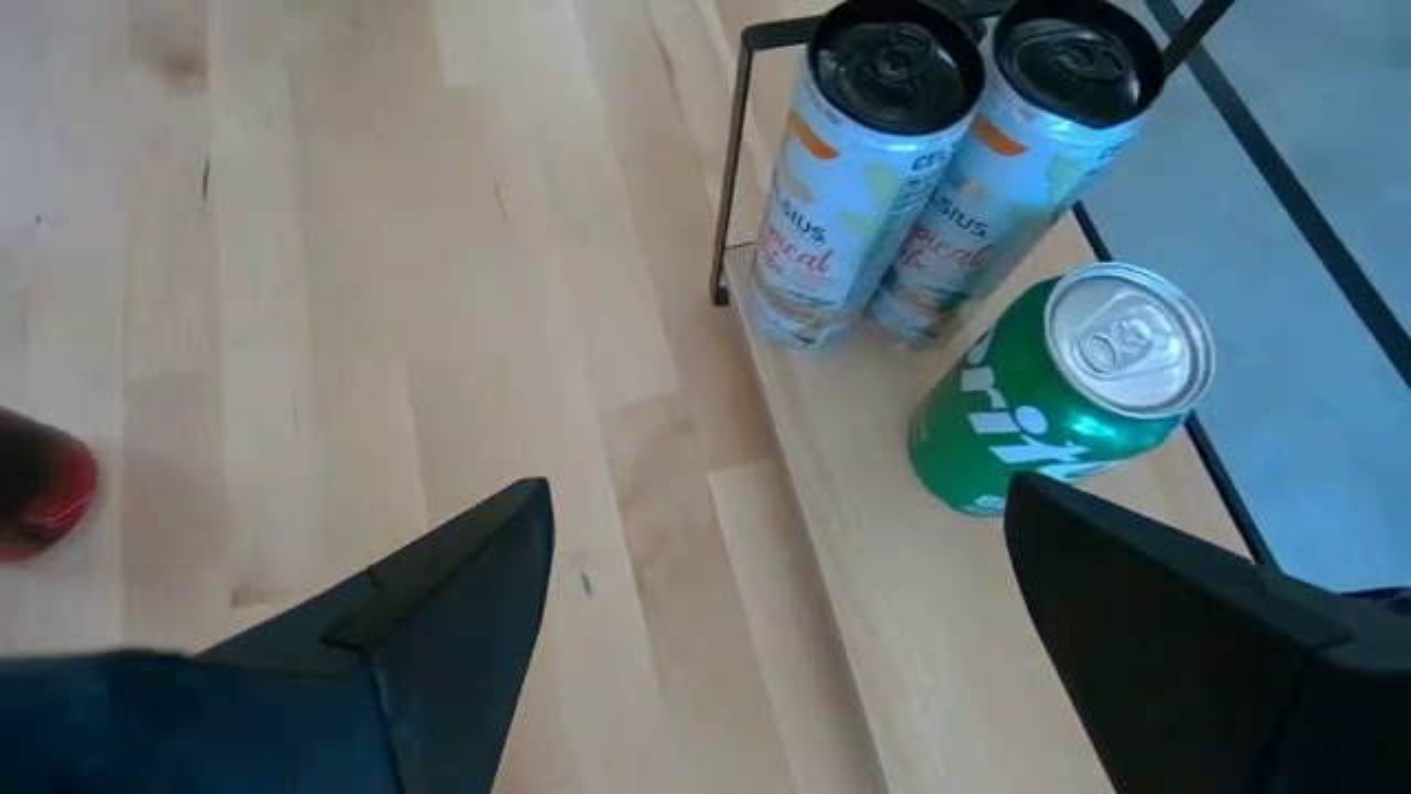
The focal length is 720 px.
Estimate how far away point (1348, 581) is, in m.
1.201
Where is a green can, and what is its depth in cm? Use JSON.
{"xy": [1070, 389], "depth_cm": 22.2}
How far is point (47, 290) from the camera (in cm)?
38.3
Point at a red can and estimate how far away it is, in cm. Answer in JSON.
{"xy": [47, 459], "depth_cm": 31.2}
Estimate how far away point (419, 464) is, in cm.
36.1
